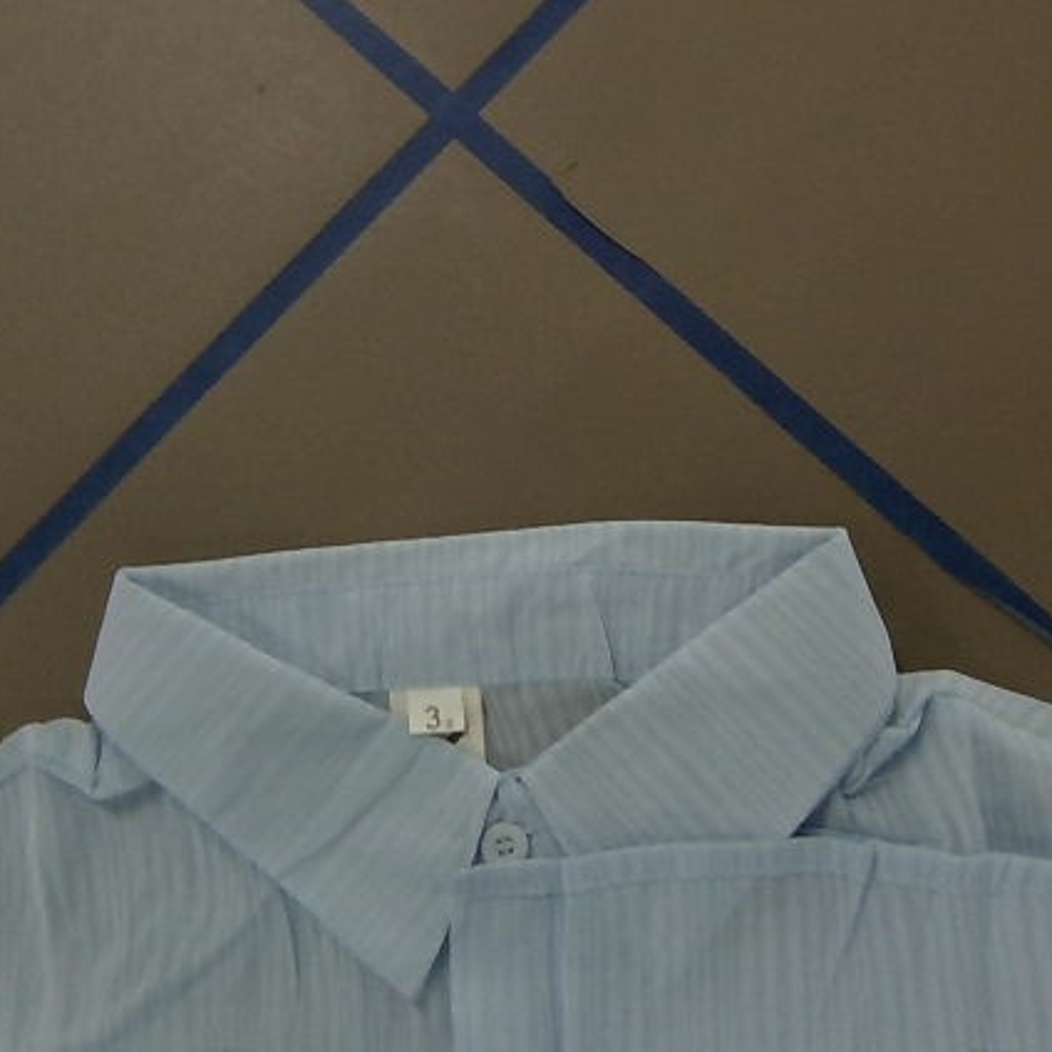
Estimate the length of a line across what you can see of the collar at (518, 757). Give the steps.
Actual span ≈ 18.8 cm
Endpoints: (171, 792), (882, 722)
Apparent span = √((882 − 171)² + (792 − 722)²) = 714 px
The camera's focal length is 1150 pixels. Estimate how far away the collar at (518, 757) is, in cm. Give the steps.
Depth = focal length × actual span / apparent span = 1150 × 18.8 / 714 = 30.3 cm
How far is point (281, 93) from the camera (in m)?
0.351
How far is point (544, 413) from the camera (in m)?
0.324
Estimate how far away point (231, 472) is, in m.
0.330
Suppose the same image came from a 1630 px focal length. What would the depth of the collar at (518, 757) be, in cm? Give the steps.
Depth = focal length × actual span / apparent span = 1630 × 18.8 / 714 = 42.9 cm
